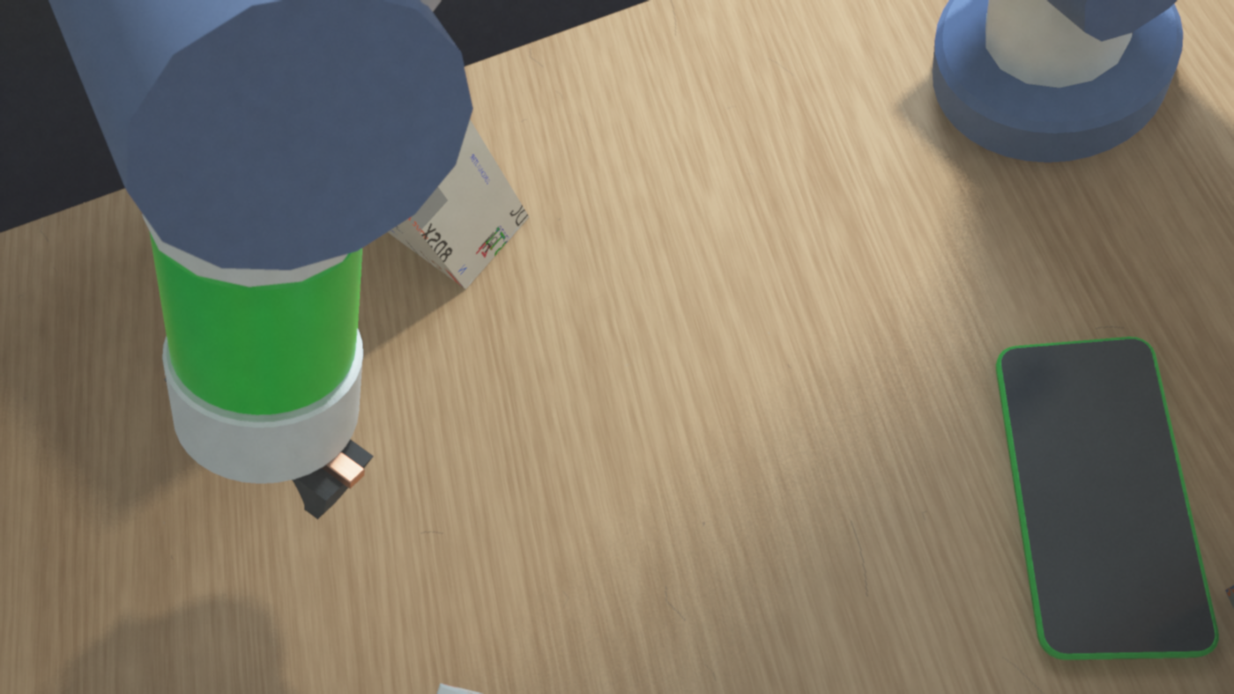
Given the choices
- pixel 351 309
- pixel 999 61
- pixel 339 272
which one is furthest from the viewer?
pixel 999 61

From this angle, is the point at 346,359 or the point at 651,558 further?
the point at 651,558

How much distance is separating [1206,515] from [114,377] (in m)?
0.618

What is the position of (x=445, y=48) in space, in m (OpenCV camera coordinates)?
(-0.046, -0.080, 0.267)

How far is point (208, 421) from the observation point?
1.249 ft

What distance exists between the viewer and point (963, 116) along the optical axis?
21.51 inches

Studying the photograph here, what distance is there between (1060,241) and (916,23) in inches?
6.57

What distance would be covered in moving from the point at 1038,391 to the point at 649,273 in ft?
0.709

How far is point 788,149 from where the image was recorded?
58.7 centimetres

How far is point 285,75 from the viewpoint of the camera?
9.75 inches

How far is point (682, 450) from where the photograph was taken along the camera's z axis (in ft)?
1.734

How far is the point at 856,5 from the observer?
2.022 feet

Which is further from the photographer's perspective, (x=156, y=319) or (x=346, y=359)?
(x=156, y=319)

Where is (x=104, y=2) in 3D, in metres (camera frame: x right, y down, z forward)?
(-0.128, -0.086, 0.249)

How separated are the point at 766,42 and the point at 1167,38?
22.0cm

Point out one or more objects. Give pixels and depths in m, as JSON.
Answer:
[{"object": "phone", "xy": [1103, 503], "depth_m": 0.462}]

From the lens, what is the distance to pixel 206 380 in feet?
1.200

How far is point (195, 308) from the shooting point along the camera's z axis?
0.336 m
